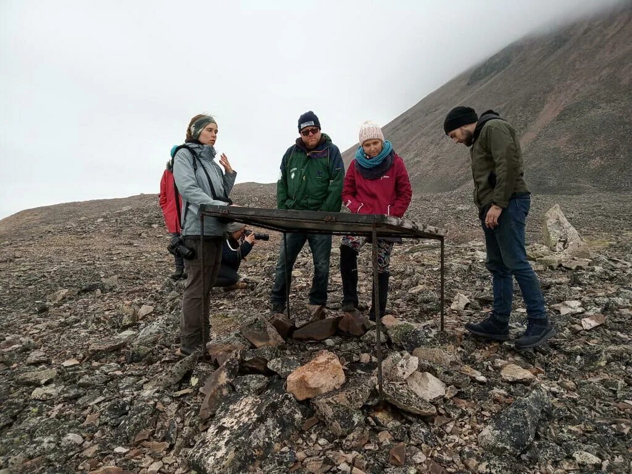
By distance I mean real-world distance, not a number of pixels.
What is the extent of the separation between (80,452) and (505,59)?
86.3 metres

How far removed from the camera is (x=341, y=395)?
2.93 metres

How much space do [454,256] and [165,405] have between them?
6695mm

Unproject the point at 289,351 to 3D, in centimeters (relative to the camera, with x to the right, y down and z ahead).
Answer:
(-27, 117, 401)

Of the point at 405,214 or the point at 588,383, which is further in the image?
the point at 405,214

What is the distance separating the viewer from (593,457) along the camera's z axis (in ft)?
7.94

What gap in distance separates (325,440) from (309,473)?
31 centimetres

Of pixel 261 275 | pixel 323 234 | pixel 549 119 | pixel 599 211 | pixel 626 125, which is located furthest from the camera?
pixel 549 119

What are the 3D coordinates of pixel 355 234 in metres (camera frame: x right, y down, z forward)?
(0.45, -0.03, 4.42)

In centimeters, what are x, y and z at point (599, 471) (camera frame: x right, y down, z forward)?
(168, 139, 232)

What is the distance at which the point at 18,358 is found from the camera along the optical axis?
13.7 feet

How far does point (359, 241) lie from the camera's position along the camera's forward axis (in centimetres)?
460

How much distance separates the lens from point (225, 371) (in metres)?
3.30

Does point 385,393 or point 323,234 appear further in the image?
point 323,234

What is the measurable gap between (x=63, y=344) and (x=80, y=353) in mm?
447

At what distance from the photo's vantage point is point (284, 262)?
495 cm

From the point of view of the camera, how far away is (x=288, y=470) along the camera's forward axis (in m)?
2.49

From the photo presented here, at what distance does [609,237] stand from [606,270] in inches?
201

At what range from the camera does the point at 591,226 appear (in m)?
12.6

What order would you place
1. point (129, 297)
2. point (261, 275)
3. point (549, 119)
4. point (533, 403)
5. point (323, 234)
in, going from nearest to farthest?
1. point (533, 403)
2. point (323, 234)
3. point (129, 297)
4. point (261, 275)
5. point (549, 119)

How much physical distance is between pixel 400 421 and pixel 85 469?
218 cm

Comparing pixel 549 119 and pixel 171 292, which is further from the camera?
pixel 549 119

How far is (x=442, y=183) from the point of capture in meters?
44.4
